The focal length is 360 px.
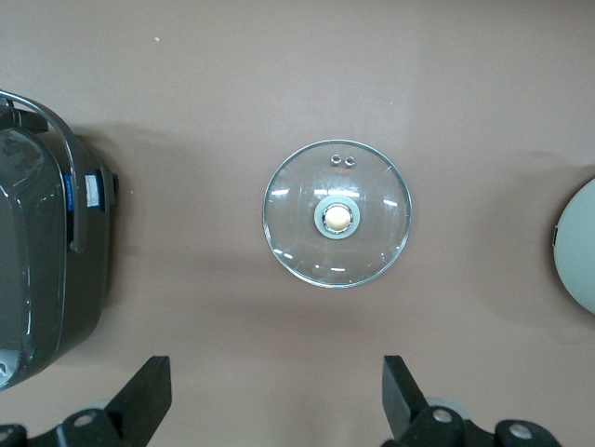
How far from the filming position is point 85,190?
1.550ft

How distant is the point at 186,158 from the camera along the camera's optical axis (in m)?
0.58

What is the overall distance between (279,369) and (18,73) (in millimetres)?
651

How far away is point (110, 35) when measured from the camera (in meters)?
0.56

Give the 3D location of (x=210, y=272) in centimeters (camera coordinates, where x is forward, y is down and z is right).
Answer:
(60.9, 7.6, -15.2)

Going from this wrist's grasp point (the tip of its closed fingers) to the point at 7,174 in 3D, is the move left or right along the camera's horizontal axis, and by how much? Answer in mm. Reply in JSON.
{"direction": "left", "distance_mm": 332}

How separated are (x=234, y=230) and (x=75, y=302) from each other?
24.8 cm

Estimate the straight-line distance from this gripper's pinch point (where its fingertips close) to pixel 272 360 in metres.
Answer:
0.49

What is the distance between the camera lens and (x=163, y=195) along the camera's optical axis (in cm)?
59.4

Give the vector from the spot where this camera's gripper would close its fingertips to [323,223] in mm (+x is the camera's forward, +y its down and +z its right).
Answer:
(381, -68, 46)

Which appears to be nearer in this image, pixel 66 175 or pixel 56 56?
pixel 66 175

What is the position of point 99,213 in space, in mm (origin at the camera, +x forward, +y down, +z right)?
(526, -20, -295)

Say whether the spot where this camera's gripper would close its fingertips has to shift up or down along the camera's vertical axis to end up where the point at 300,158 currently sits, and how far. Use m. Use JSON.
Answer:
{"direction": "up", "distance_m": 0.171}

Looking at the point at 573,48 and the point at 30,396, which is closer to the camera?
the point at 573,48

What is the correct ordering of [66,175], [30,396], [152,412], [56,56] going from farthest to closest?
1. [30,396]
2. [56,56]
3. [66,175]
4. [152,412]

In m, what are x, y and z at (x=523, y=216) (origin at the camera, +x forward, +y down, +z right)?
(0.571, -0.018, 0.357)

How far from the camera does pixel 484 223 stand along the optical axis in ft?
1.89

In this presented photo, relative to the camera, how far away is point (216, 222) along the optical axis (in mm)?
596

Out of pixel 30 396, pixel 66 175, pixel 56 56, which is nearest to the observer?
pixel 66 175

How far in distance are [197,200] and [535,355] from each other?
0.62m

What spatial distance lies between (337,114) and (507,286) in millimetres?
394

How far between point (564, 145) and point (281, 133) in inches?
17.37

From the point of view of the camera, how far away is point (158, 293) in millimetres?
619

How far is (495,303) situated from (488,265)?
6.5cm

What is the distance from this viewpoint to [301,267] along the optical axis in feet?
1.97

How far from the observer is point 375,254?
1.938 ft

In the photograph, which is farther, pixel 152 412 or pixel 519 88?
pixel 519 88
